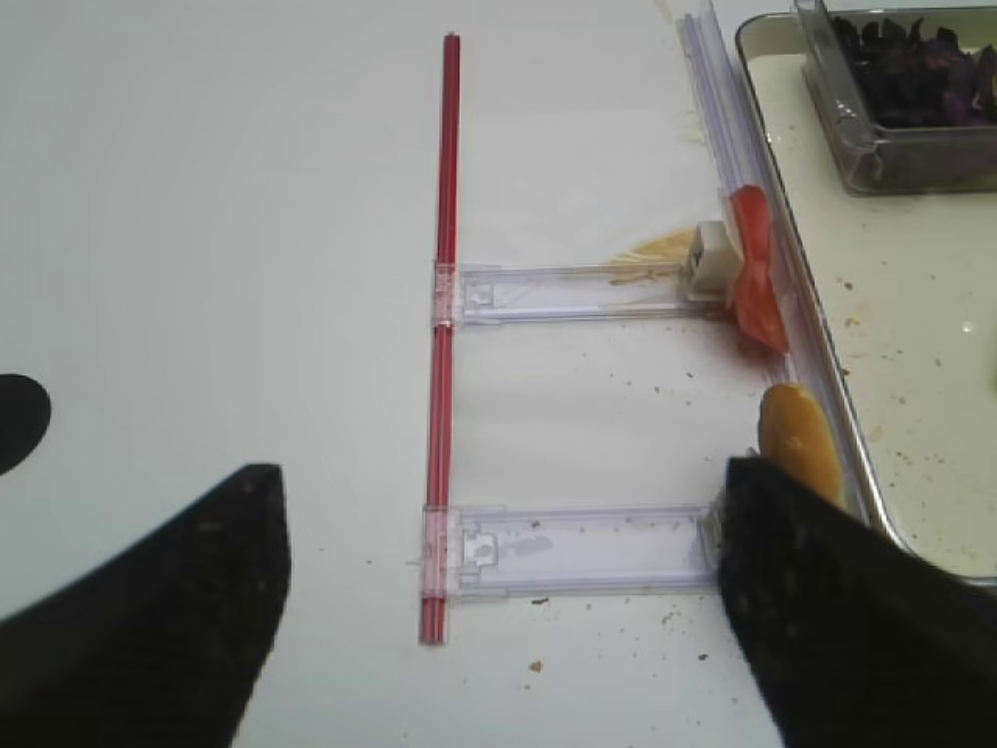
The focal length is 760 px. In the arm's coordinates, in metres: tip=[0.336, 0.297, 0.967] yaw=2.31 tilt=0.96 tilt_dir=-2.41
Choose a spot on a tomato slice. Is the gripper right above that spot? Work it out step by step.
Tomato slice: at (759, 289)
Spot straight below the gripper: (496, 715)
Offset right in the image ~ 0.121 m
Offset up in the image ~ 0.168 m
Image right, in the arm's axes = (cos(yaw), sin(yaw)) = (cos(2.31), sin(2.31)) = (-0.674, 0.739)
Image up, in the arm's axes = (-sin(yaw), cos(yaw)) = (-0.739, -0.674)
Move = offset right * image right + offset up * image up = 0.121 * (-0.674, 0.739) + 0.168 * (-0.739, -0.674) = (-0.206, -0.024) m
Goal = tip + move = (0.336, 0.297) + (-0.206, -0.024) = (0.130, 0.273) m
Distance to move = sqrt((-0.206)**2 + (-0.024)**2) = 0.207 m
Lined up (within 0.02 m)? 0.207 >= 0.02, so no
